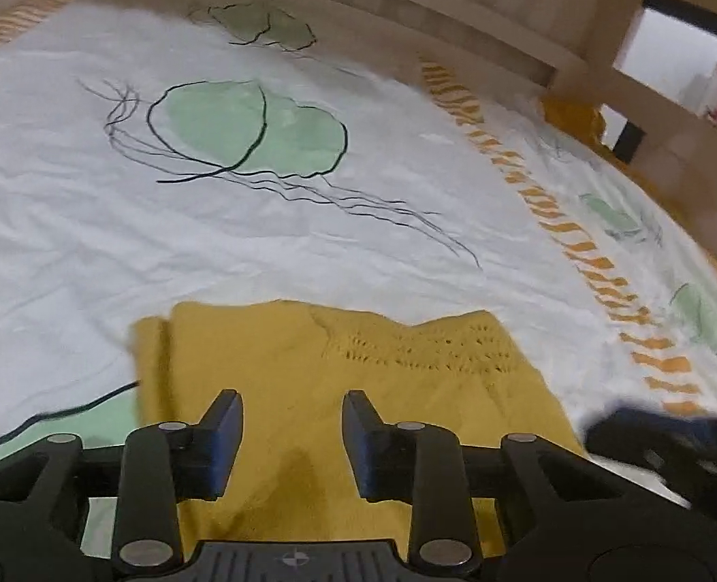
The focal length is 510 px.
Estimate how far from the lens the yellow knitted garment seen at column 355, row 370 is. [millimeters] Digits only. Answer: 251
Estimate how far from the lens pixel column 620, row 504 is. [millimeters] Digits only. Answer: 70
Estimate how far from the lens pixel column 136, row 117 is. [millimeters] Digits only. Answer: 485
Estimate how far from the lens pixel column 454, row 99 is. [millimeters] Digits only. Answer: 1004
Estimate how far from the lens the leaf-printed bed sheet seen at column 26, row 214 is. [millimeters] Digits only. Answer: 290
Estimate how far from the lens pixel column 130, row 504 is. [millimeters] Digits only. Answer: 69
